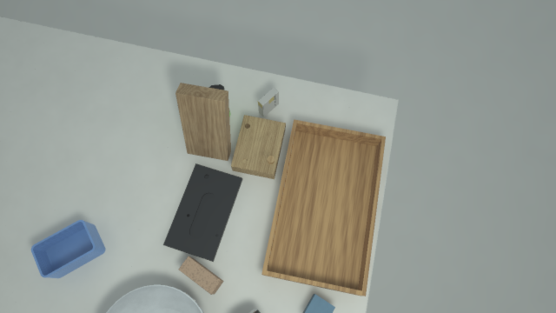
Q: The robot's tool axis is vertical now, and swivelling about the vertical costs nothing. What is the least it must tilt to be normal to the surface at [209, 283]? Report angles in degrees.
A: 0
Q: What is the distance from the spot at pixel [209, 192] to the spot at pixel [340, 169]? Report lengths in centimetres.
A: 26
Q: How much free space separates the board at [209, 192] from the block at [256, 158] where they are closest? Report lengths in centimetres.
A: 1
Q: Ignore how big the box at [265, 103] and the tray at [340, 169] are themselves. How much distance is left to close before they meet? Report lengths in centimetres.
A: 6
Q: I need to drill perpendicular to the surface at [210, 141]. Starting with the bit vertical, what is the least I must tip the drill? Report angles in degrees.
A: 72
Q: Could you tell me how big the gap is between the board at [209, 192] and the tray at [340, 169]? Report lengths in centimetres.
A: 8
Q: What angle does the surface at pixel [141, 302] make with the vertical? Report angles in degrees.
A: 40
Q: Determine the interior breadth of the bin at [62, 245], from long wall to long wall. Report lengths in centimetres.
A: 6
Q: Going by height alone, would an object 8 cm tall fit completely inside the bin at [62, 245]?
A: no
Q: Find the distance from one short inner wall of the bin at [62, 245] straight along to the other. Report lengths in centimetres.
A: 9
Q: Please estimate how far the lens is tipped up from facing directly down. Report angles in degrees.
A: 19
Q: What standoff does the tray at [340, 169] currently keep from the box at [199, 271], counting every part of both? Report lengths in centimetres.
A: 7
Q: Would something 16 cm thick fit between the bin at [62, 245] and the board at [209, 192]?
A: no
